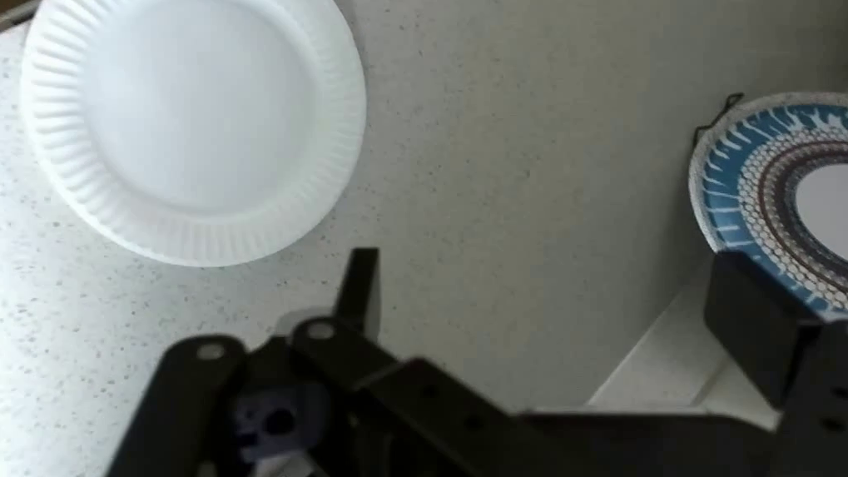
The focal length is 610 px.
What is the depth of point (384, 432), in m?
0.09
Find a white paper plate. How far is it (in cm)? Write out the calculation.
Position in the image: (199, 101)
Edges: (18, 94), (366, 94)
Size in the image = 366 - 18 = 348 px
Real size ~ 22.8 cm
Depth = focal length * real size / size in the image = 610 * 22.8 / 348 = 40.0 cm
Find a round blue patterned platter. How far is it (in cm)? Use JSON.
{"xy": [735, 164], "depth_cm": 81.2}
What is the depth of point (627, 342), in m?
0.80
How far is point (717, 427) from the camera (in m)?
0.09
